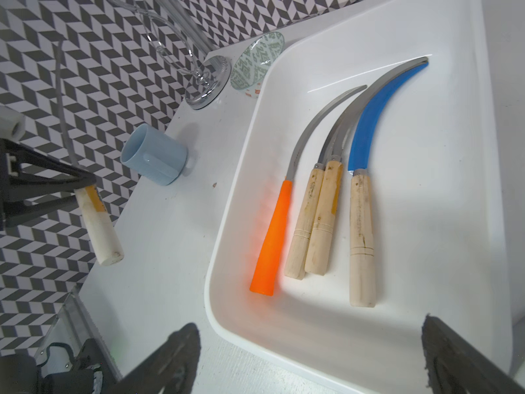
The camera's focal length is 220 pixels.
Q1. Working left-to-right across the frame, which of the orange-handled sickle near 266,270 and the blue-bladed sickle near 362,288 gets handled last, the blue-bladed sickle near 362,288 or the orange-handled sickle near 266,270? Return JSON.
A1. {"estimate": "the blue-bladed sickle"}

Q2. If the goal is to get the blue-bladed sickle near 362,288 nearer the photo's vertical midline, should I tap its left or right side? Return JSON.
A2. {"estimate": "right"}

Q3. If the grey-bladed sickle near 345,96 slid a bit rightward in the camera's view, would the room between it and the gripper become larger or smaller? Return JSON.
A3. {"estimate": "larger"}

